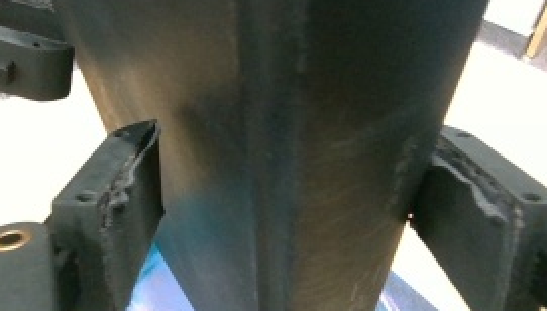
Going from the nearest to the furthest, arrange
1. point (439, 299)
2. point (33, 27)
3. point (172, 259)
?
point (33, 27) → point (172, 259) → point (439, 299)

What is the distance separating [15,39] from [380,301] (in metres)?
0.205

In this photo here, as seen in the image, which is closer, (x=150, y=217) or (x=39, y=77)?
(x=150, y=217)

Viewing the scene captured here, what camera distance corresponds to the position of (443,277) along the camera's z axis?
28.0cm

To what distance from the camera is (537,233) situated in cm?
6.9

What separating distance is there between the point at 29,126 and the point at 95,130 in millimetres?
64

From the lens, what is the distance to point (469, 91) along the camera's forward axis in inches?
15.95

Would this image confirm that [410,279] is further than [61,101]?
No

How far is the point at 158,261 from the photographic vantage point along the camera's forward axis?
0.246 metres

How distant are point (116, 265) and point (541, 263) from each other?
0.216 feet

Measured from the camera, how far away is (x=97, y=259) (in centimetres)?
6.6

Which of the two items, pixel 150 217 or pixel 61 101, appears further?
pixel 61 101

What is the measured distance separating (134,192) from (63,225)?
0.014 metres

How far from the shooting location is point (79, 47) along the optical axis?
0.158 m

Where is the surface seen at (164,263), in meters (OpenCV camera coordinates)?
(-0.061, 0.060, 0.245)

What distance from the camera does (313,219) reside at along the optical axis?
6.7cm

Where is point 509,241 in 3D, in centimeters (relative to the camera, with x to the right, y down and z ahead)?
(3.6, 1.3, 7.0)

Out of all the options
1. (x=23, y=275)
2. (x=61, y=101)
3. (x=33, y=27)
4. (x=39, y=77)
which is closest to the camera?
(x=23, y=275)

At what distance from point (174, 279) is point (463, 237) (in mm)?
189

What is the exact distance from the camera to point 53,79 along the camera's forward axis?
15.6 cm

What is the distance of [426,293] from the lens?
10.78 inches

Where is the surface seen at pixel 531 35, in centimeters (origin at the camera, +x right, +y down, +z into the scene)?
(82.5, -38.6, 141.7)
